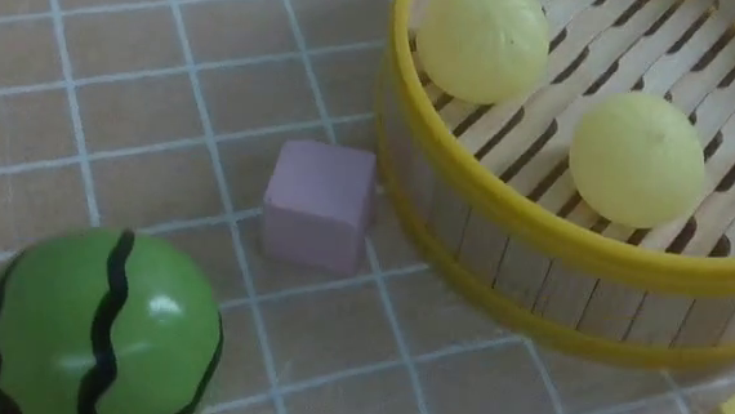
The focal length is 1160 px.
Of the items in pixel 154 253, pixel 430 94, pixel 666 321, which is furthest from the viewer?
pixel 430 94

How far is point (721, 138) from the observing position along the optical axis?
47.5cm

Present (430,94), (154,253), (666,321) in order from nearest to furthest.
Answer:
(154,253), (666,321), (430,94)

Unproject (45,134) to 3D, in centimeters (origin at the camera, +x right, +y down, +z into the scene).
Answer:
(-12.4, -2.9, 47.7)

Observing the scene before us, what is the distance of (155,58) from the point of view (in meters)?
0.504

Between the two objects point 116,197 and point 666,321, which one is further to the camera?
point 116,197

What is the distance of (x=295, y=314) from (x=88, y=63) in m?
0.145

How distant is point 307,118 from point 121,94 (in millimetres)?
75

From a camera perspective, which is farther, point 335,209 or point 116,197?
point 116,197

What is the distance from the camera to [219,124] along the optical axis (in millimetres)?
488

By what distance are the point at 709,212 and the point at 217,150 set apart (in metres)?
0.198

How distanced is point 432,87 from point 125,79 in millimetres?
129

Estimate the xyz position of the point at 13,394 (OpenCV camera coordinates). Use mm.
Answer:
(-100, 53, 355)

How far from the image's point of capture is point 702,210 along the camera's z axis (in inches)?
17.47

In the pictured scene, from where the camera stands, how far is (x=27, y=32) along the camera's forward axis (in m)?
0.506

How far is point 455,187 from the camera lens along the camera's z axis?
416 mm

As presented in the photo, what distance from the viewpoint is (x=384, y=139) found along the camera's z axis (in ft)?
1.504

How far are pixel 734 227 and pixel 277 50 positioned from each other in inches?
8.27

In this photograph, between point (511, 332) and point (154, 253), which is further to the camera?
point (511, 332)

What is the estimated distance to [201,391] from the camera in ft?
1.213

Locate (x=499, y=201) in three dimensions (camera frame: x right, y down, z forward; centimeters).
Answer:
(4.6, -0.2, 40.3)

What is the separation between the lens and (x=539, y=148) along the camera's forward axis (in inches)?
18.39

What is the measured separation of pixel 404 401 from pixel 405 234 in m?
0.073
